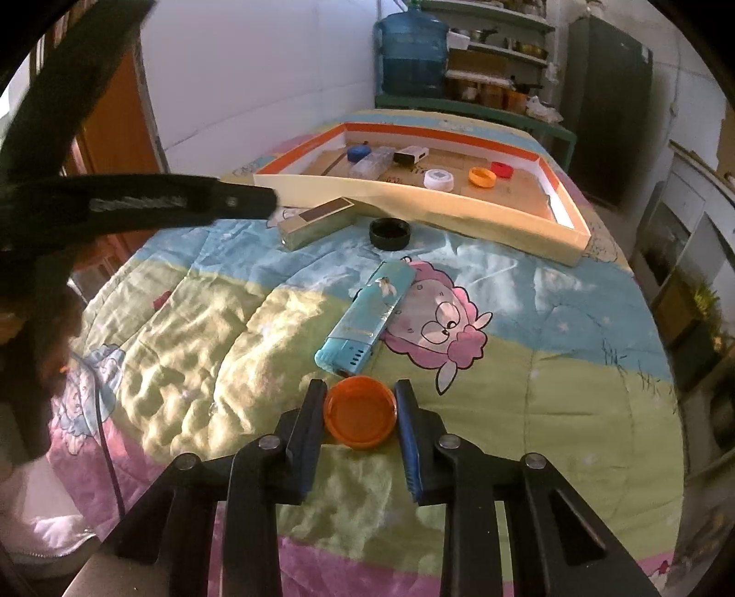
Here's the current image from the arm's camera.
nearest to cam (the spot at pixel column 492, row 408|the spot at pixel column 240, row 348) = the spot at pixel column 492, row 408
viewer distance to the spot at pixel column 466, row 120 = 56.8 cm
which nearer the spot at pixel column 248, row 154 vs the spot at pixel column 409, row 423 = the spot at pixel column 409, row 423
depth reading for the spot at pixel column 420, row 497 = 6.2 cm
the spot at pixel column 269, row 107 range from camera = 36.3 cm
